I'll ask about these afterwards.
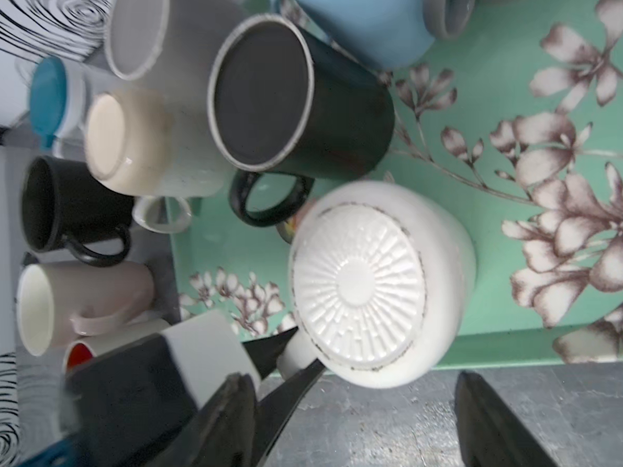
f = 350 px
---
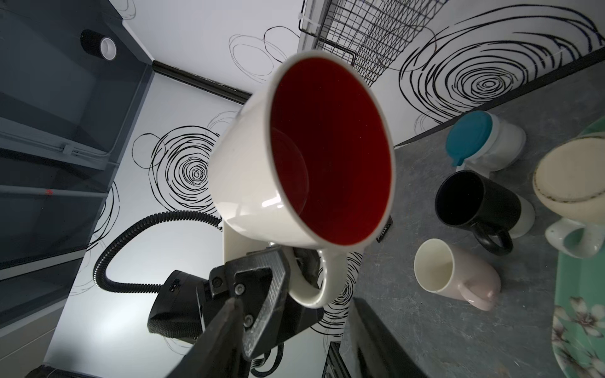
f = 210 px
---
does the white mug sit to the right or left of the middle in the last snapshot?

right

